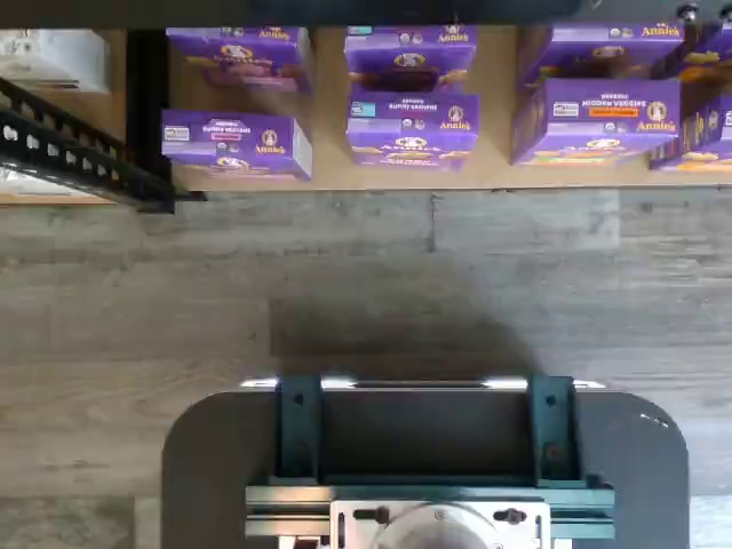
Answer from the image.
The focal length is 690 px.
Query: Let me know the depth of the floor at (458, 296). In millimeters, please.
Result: About 1031mm.
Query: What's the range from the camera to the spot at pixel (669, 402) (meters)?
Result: About 1.019m.
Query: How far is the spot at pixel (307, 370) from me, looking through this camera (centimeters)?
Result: About 103.9cm.
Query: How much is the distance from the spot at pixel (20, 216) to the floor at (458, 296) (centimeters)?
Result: About 67.4cm.
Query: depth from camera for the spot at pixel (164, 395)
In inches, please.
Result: About 41.2in.
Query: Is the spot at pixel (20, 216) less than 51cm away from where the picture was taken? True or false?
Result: False.
